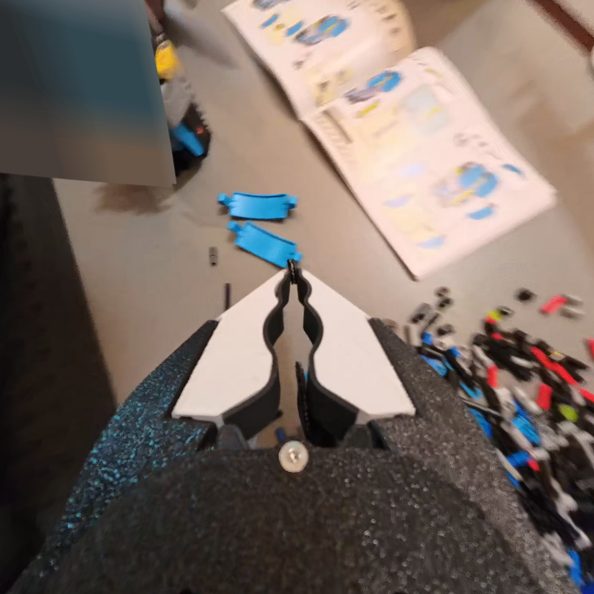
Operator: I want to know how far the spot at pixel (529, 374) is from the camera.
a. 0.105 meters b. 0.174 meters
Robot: b.
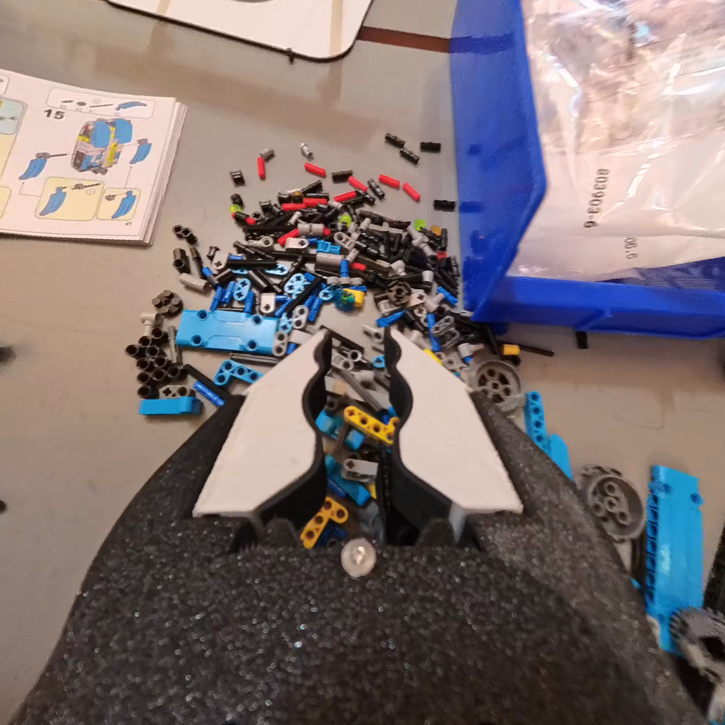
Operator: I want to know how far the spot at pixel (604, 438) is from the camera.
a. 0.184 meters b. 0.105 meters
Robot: a.
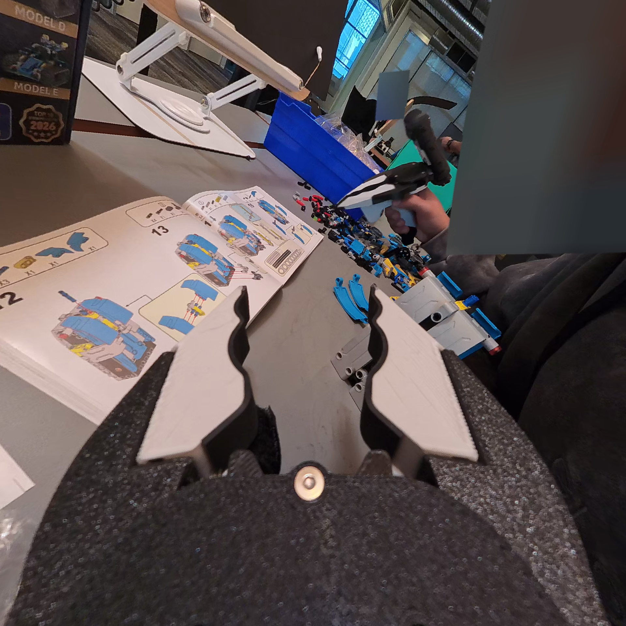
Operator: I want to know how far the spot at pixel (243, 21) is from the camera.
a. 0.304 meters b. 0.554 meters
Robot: a.
